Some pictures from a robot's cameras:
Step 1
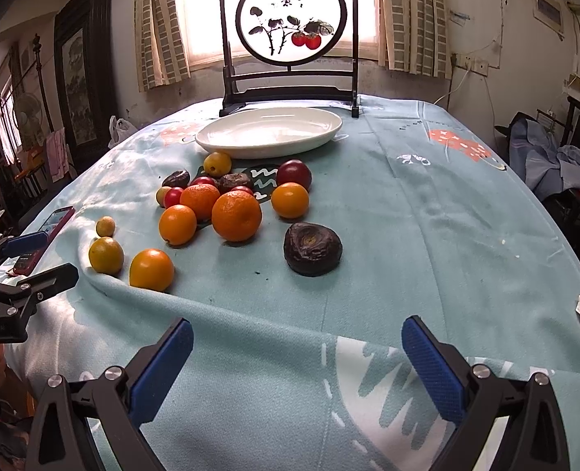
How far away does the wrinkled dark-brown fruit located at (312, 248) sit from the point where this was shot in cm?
18.7 cm
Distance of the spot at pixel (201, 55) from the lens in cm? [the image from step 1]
106.8 cm
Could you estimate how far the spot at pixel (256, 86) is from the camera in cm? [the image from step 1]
116.1 cm
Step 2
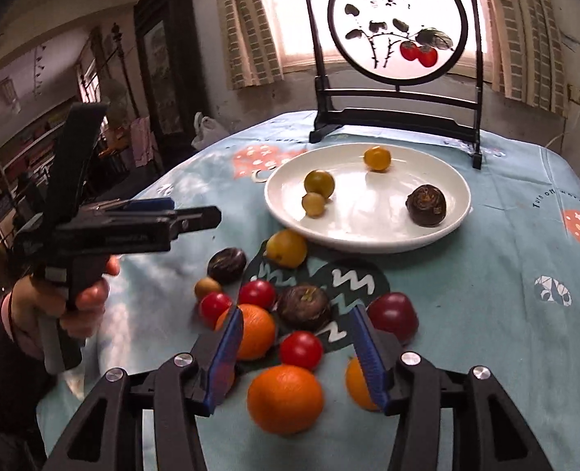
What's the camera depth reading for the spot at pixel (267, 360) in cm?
17.2 cm
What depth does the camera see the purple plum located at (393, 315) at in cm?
14.9 cm
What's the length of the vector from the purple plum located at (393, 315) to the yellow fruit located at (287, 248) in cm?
11.6 cm
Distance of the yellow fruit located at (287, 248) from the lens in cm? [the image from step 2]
23.2 cm
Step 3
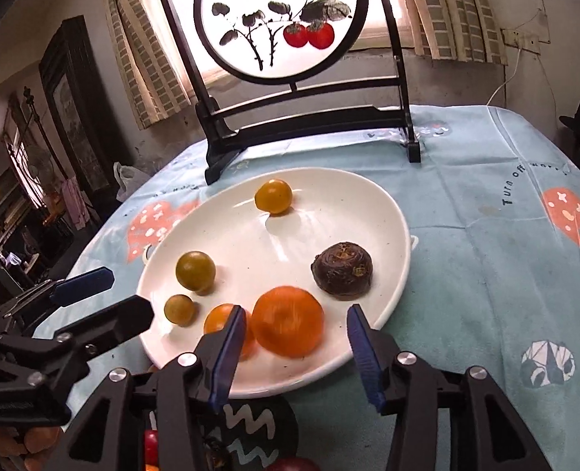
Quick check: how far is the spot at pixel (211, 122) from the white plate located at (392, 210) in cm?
37.5 cm
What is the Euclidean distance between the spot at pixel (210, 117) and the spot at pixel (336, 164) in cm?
25.3 cm
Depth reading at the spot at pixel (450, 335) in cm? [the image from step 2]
15.3 cm
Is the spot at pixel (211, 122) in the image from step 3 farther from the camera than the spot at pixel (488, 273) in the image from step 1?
yes
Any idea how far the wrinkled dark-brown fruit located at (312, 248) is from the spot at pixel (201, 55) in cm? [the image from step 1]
143.8 cm
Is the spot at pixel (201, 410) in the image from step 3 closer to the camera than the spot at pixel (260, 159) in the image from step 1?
yes
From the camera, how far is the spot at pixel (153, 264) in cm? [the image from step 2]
28.6 cm
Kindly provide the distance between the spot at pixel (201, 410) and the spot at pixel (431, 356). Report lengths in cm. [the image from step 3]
14.2 cm
